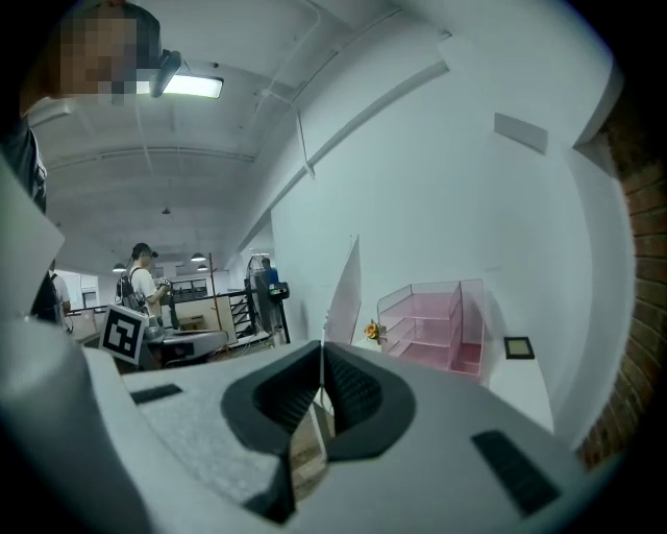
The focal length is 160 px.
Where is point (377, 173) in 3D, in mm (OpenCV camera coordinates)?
(282, -538, 813)

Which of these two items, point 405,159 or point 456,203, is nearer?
point 456,203

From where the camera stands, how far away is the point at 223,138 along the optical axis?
1.712 metres

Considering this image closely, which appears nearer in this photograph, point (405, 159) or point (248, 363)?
point (248, 363)

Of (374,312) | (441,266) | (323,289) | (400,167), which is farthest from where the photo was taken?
(323,289)

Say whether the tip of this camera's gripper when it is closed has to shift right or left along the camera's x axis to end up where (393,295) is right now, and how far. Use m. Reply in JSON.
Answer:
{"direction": "right", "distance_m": 0.254}

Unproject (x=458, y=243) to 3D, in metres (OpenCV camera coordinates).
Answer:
(0.552, -0.098, 0.560)

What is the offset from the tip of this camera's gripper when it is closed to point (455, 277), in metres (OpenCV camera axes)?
(0.561, -0.003, 0.471)

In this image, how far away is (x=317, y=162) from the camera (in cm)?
120.3

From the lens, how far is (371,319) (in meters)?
0.948

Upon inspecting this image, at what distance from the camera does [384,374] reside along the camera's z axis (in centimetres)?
6.3

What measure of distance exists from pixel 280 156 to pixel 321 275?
58.89 inches

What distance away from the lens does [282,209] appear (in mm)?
1742

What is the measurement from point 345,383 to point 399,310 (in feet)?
1.826

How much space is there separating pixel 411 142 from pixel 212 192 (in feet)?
12.568

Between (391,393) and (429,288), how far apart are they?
0.716 meters

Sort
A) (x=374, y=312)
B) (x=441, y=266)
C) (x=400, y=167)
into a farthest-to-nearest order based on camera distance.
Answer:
(x=374, y=312) → (x=400, y=167) → (x=441, y=266)

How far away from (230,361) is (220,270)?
18.446ft

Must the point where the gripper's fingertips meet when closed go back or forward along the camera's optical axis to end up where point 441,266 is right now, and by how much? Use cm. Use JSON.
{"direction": "forward", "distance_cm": 51.7}

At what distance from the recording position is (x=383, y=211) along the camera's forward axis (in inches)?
32.43

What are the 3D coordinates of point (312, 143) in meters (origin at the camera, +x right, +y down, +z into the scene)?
(-0.145, -1.050, 1.137)

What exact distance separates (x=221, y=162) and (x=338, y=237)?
274.0 cm

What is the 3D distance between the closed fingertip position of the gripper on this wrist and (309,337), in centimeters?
161.6

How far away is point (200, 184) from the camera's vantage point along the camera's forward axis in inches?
96.37

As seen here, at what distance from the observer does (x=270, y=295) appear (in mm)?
1340

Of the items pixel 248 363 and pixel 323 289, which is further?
pixel 323 289

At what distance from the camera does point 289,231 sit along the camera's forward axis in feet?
5.455
